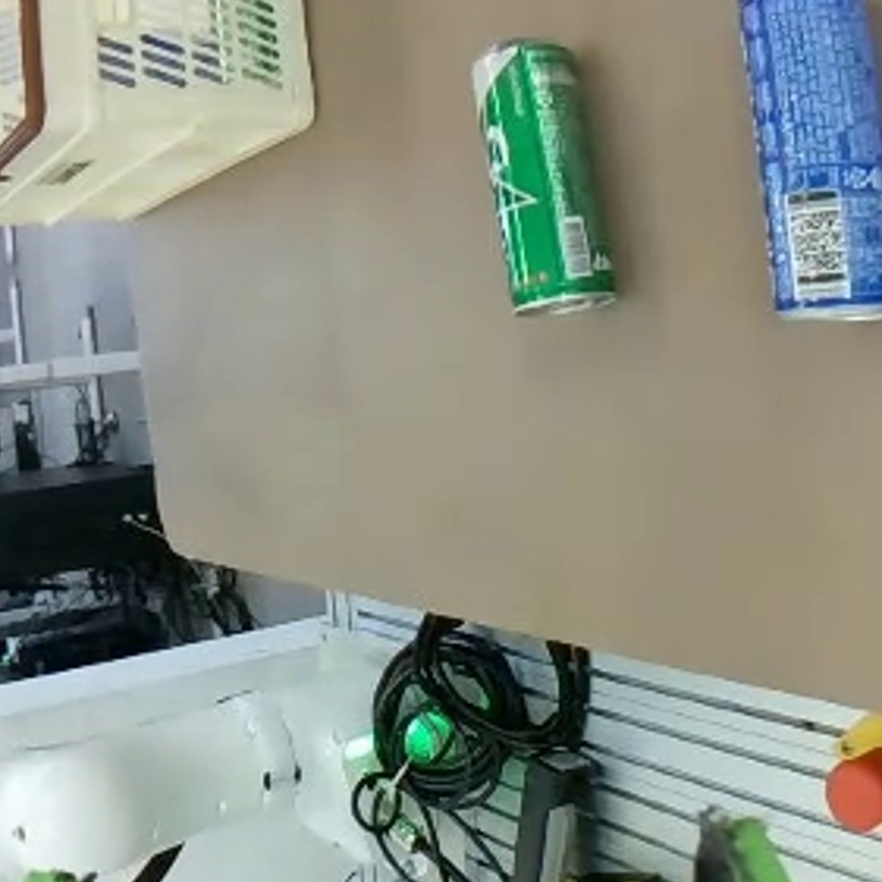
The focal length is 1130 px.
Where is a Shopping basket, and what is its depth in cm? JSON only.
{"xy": [130, 4], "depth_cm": 66.8}
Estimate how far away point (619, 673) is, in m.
0.816
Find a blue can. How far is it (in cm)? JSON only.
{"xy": [817, 142], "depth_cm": 38.9}
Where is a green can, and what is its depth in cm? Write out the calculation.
Pixel: (547, 177)
Edges: (489, 185), (591, 167)
Size in the image = √((591 − 489)² + (185 − 167)²) = 104 px
True size ≈ 5.1 cm
Depth = focal length × true size ÷ size in the image = 1130 × 5.1 ÷ 104 = 55.4 cm
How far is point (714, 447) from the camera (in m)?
0.523
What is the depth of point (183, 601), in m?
3.308
